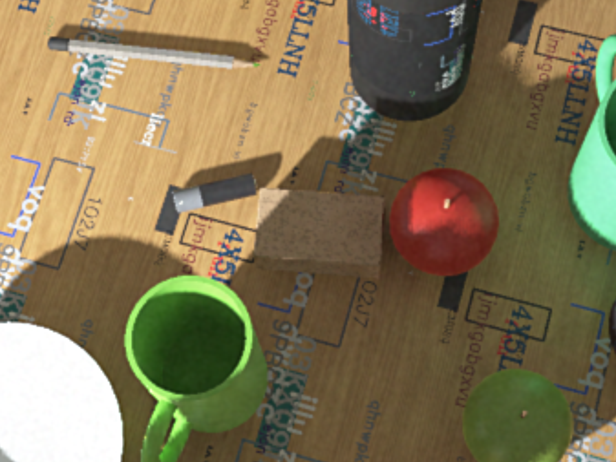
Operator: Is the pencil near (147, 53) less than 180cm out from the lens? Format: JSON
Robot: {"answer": true}
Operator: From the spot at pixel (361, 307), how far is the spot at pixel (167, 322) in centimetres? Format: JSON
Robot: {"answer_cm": 12.2}
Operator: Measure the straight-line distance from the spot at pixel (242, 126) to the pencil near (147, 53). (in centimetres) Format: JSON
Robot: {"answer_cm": 7.8}
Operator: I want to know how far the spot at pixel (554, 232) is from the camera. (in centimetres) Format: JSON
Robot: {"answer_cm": 79.7}
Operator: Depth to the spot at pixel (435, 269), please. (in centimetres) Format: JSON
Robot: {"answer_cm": 75.7}
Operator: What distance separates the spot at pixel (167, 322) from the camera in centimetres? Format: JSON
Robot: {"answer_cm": 73.8}
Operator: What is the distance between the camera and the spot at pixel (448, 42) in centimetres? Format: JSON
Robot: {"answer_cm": 72.2}
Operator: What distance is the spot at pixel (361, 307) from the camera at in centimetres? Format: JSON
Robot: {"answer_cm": 78.9}
